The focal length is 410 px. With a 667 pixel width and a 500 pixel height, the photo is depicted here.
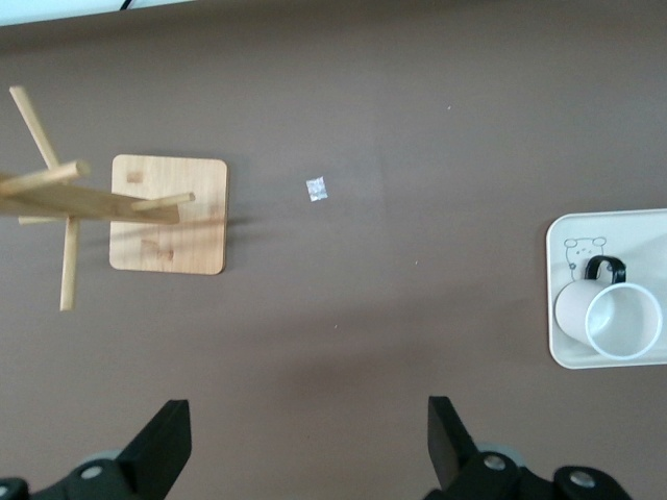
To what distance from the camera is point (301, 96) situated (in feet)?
1.847

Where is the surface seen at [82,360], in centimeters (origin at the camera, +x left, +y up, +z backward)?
(36.9, -15.5, -58.1)

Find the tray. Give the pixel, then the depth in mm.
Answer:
[563, 240], 568 mm

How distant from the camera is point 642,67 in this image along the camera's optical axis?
55.7 centimetres

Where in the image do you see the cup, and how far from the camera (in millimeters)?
(615,318), 570 millimeters

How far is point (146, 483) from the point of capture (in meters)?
0.116

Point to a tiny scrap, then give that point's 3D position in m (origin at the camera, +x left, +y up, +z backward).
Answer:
(317,189), at (0.027, 0.092, -0.569)

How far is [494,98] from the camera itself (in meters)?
0.561

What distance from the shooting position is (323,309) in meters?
0.575

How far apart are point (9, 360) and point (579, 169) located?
0.863 meters

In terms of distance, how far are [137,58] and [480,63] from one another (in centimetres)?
48.2

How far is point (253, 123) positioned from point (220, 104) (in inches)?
2.12

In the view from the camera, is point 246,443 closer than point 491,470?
No

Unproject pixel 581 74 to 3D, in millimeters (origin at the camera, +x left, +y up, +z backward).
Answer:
(-341, 252, -559)

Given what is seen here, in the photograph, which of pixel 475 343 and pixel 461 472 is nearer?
pixel 461 472

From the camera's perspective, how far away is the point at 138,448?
0.116 meters

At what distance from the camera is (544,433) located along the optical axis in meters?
0.579

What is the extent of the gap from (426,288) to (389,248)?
78mm

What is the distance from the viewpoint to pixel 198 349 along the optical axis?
579 millimetres

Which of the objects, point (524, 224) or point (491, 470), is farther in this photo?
point (524, 224)
